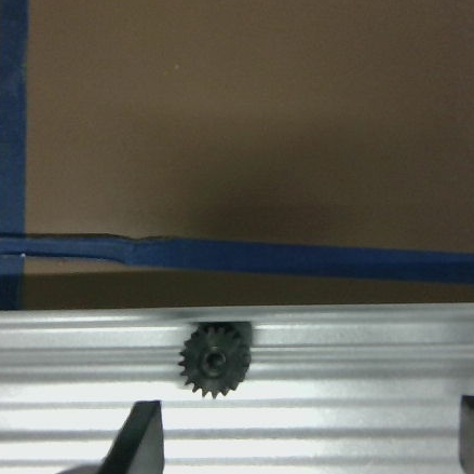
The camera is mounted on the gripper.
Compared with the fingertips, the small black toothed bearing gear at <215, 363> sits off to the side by 2.9cm left.
